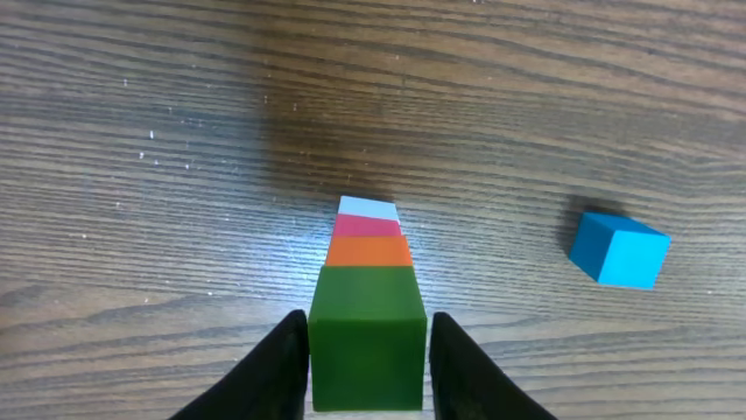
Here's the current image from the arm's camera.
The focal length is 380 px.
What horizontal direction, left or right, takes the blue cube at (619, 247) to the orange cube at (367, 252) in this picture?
left
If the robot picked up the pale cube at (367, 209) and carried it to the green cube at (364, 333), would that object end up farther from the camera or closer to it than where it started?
closer
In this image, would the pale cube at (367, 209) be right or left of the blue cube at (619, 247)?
left
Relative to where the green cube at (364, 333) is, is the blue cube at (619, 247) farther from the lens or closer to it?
farther
